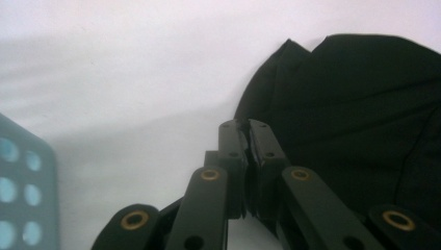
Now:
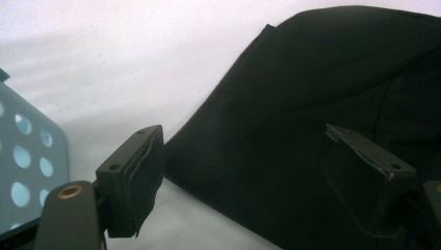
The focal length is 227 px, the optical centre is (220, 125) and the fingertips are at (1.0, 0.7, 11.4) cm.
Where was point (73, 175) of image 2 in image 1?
[61, 197]
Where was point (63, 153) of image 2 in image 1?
[51, 174]
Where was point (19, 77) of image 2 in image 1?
[2, 83]
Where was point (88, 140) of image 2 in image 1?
[80, 157]
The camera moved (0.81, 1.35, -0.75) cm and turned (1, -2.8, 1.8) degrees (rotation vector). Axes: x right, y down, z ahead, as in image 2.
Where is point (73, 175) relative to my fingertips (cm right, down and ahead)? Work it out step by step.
In image 1: (61, 197)
Lens distortion: small
With the camera's turn undone = (61, 197) rotated by (-1, 2.8, -1.8) degrees = (78, 204)
Disparity in y = 204 - 175 = 29 px
Pixels from centre = 204 - 125 = 79 px
Depth = (focal length * move down - pixels from centre * move ahead) / disparity = (227 * 1.35 - 79 * (-0.75)) / 29 = (306.45 - (-59.25)) / 29 = 365.7 / 29 = 12.6 cm
Right of the camera = (x - centre x) * depth / focal length = (73 - 220) * 12.6 / 227 = -8.2 cm
Down from the camera = (y - centre y) * depth / focal length = (175 - 125) * 12.6 / 227 = 2.8 cm
Offset = (right, down, depth) - fingertips = (-8.2, 2.8, 12.6) - (1.0, 0.7, 11.4) = (-9.2, 2.1, 1.2) cm
Would closing now pinch that exact spot? no
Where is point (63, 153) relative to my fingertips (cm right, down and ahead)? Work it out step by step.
In image 1: (51, 174)
Lens distortion: small
With the camera's turn undone = (51, 174) rotated by (-1, 2.8, -1.8) degrees = (69, 181)
Disparity in y = 181 - 153 = 28 px
Pixels from centre = 181 - 125 = 56 px
Depth = (focal length * move down - pixels from centre * move ahead) / disparity = (227 * 1.35 - 56 * (-0.75)) / 28 = (306.45 - (-42)) / 28 = 348.45 / 28 = 12.4 cm
Right of the camera = (x - centre x) * depth / focal length = (63 - 220) * 12.4 / 227 = -8.6 cm
Down from the camera = (y - centre y) * depth / focal length = (153 - 125) * 12.4 / 227 = 1.5 cm
Offset = (right, down, depth) - fingertips = (-8.6, 1.5, 12.4) - (1.0, 0.7, 11.4) = (-9.6, 0.8, 1.0) cm
Would closing now pinch that exact spot? no
